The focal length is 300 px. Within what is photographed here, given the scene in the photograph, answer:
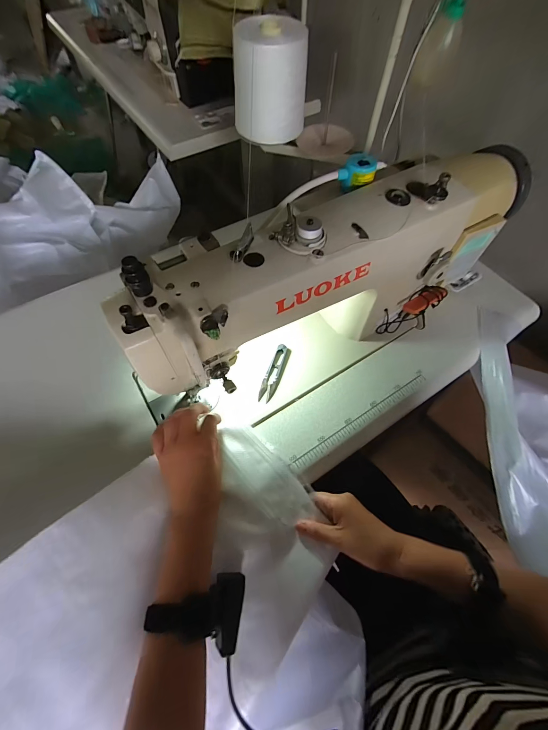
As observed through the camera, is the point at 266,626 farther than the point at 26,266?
No

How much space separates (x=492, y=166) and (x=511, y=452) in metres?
0.44

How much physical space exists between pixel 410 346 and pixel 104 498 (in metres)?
0.50

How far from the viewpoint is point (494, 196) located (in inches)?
17.25

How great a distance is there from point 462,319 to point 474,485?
0.41 m

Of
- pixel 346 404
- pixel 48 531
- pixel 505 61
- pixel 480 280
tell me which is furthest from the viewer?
pixel 505 61

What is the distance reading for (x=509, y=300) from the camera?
58.7 cm

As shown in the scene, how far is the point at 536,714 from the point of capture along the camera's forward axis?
19.3 cm

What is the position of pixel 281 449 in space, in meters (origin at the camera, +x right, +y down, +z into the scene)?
(0.010, 0.120, 0.430)

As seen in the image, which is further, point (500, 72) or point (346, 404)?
point (500, 72)

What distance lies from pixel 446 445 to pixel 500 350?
11.03 inches

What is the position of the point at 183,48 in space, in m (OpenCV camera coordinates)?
(-0.227, -0.796, 0.763)

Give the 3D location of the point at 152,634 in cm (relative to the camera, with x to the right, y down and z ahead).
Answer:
(-11.8, 26.3, 29.6)

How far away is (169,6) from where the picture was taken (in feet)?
2.51

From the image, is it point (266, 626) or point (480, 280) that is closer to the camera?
point (266, 626)

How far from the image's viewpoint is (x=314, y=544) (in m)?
0.39

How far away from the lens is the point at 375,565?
1.139ft

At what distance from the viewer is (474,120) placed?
77.7cm

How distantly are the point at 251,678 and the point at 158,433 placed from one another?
0.29 metres

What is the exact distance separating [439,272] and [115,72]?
4.455 ft

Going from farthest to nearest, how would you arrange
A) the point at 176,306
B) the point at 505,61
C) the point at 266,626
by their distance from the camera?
1. the point at 505,61
2. the point at 266,626
3. the point at 176,306

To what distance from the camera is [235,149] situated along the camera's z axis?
3.803 ft

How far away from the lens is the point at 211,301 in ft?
0.92
